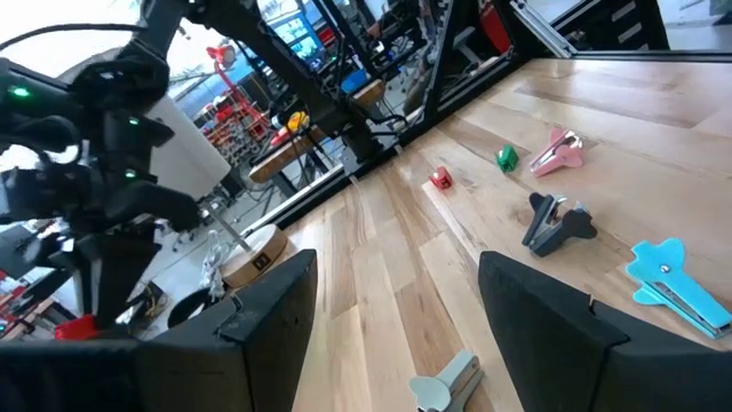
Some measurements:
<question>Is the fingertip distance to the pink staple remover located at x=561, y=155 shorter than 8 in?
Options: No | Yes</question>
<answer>No</answer>
